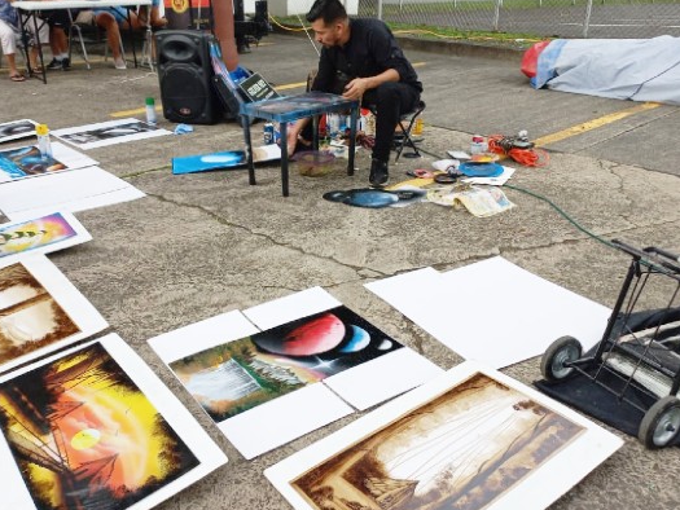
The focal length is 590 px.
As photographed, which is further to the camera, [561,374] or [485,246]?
[485,246]

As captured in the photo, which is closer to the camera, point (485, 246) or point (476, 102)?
point (485, 246)

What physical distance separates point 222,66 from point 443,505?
3.81 meters

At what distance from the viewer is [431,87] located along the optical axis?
620cm

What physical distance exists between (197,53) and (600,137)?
9.86ft

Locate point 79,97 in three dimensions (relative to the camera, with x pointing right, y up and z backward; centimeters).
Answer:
(-253, 153, -566)

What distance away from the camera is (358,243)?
272cm

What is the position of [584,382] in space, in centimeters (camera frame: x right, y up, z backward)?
(73, -38, -179)

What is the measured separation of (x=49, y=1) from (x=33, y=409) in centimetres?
546

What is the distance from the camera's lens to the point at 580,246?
8.93 feet

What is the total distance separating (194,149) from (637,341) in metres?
3.18

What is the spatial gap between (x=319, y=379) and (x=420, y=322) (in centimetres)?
48

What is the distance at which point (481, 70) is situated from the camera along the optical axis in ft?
23.2

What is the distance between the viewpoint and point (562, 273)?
249 centimetres

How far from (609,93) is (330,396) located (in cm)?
492

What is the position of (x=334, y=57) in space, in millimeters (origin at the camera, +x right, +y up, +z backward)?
(-33, 1205, -3622)

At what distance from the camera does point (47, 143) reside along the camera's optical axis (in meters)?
3.78

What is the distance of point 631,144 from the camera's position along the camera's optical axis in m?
4.17

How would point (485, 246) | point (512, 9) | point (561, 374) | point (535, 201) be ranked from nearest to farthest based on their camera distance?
point (561, 374), point (485, 246), point (535, 201), point (512, 9)

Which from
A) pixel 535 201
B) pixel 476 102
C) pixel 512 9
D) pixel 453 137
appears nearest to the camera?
pixel 535 201

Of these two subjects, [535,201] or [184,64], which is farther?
[184,64]

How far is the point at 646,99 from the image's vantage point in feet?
17.5

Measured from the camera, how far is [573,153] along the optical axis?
400 centimetres
